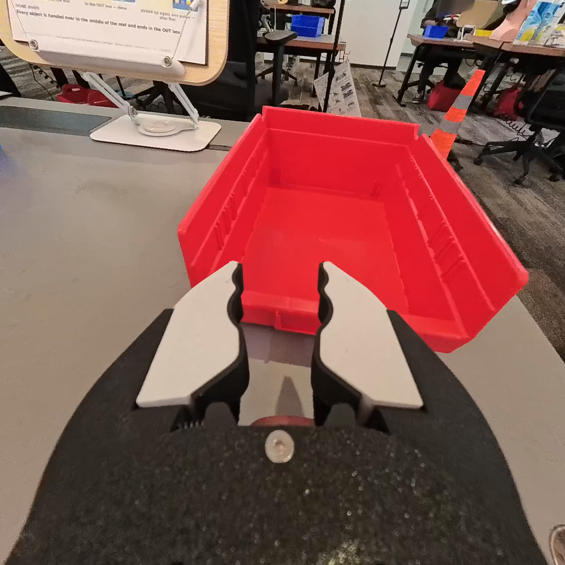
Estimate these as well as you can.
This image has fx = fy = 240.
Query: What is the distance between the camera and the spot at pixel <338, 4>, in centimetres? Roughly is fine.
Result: approx. 414 centimetres
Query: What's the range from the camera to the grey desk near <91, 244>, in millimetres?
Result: approx. 278 millimetres
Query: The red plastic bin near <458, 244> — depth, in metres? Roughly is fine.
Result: approx. 0.19 metres
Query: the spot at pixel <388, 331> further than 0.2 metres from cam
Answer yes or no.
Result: no
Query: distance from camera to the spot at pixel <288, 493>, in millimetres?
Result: approx. 43 millimetres
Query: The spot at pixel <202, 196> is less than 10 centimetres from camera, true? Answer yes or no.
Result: no
